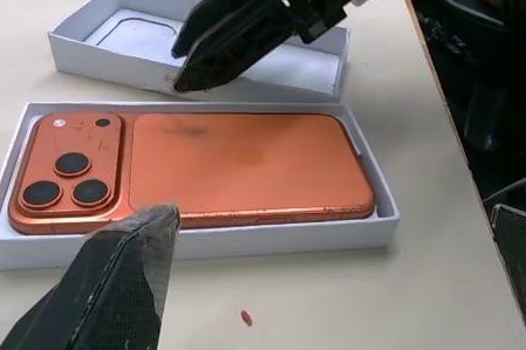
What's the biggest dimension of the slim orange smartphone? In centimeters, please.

approx. 16.0 centimetres

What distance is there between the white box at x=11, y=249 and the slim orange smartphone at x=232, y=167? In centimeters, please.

approx. 9.9 centimetres

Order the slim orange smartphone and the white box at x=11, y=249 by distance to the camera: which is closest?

the white box

